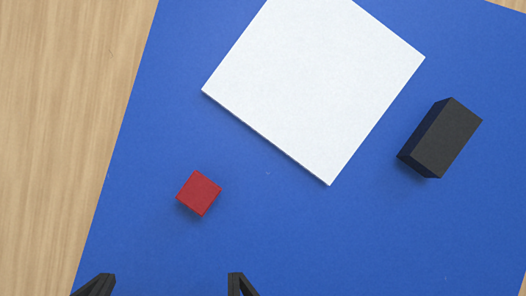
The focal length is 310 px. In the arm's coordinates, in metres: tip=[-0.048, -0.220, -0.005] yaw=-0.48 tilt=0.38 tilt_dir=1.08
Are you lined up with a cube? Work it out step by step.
Cube: pixel (198, 193)
Spot straight below the gripper: (189, 241)
Error right in the picture ~ 0.008 m
Error up in the picture ~ 0.034 m
Picture right, in the arm's axes = (cos(yaw), sin(yaw)) = (cos(-0.48), sin(-0.48)) = (0.887, -0.462)
Picture up, in the arm's axes = (-sin(yaw), cos(yaw)) = (0.462, 0.887)
Move = error right * picture right + error up * picture up = 0.008 * (0.887, -0.462) + 0.034 * (0.462, 0.887) = (0.023, 0.026) m
Goal = tip + move = (-0.048, -0.220) + (0.023, 0.026) = (-0.025, -0.194) m
Distance to move = sqrt(0.023**2 + 0.026**2) = 0.035 m
Lined up (within 0.02 m)? 0.035 >= 0.02, so no
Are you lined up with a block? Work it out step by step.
Block: pixel (439, 138)
Spot straight below the gripper: (189, 241)
Error right in the picture ~ 0.162 m
Error up in the picture ~ 0.068 m
Picture right, in the arm's axes = (cos(yaw), sin(yaw)) = (cos(-0.48), sin(-0.48)) = (0.887, -0.462)
Picture up, in the arm's axes = (-sin(yaw), cos(yaw)) = (0.462, 0.887)
Move = error right * picture right + error up * picture up = 0.162 * (0.887, -0.462) + 0.068 * (0.462, 0.887) = (0.175, -0.015) m
Goal = tip + move = (-0.048, -0.220) + (0.175, -0.015) = (0.127, -0.235) m
Distance to move = sqrt(0.175**2 + (-0.015)**2) = 0.176 m
Lined up (within 0.02 m)? 0.176 >= 0.02, so no
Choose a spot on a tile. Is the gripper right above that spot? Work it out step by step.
Tile: pixel (313, 78)
Spot straight below the gripper: (189, 241)
Error right in the picture ~ 0.084 m
Error up in the picture ~ 0.109 m
Picture right, in the arm's axes = (cos(yaw), sin(yaw)) = (cos(-0.48), sin(-0.48)) = (0.887, -0.462)
Picture up, in the arm's axes = (-sin(yaw), cos(yaw)) = (0.462, 0.887)
Move = error right * picture right + error up * picture up = 0.084 * (0.887, -0.462) + 0.109 * (0.462, 0.887) = (0.125, 0.058) m
Goal = tip + move = (-0.048, -0.220) + (0.125, 0.058) = (0.077, -0.162) m
Distance to move = sqrt(0.125**2 + 0.058**2) = 0.138 m
Lined up (within 0.02 m)? 0.138 >= 0.02, so no
